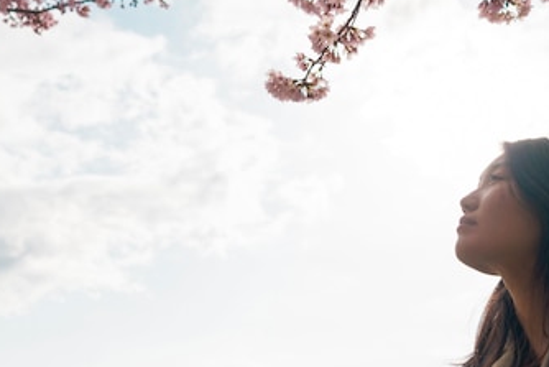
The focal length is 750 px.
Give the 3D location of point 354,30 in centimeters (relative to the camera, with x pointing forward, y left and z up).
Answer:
(393, -42, 80)

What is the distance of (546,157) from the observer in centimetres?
203

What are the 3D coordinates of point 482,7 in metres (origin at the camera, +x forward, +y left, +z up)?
(3.81, -1.05, 0.89)

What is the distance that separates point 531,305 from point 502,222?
0.81 ft

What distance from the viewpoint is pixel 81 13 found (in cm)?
664

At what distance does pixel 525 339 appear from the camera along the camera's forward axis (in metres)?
2.16

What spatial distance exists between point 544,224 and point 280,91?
2469 mm

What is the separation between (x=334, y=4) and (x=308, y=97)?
59cm

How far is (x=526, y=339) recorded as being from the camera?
2.15 meters

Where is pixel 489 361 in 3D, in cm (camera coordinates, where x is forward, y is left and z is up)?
(217, -60, -50)

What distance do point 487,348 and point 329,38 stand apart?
2.13 m

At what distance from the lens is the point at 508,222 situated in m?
1.98

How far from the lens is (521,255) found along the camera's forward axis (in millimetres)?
1991

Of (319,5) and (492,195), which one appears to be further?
(319,5)

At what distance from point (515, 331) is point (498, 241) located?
0.38m

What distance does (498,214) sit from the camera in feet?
6.55

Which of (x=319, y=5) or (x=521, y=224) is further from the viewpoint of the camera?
(x=319, y=5)

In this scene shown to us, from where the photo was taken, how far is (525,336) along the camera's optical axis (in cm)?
216

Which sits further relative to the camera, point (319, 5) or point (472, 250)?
point (319, 5)

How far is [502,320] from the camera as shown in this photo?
90.2 inches

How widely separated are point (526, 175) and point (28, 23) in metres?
5.37
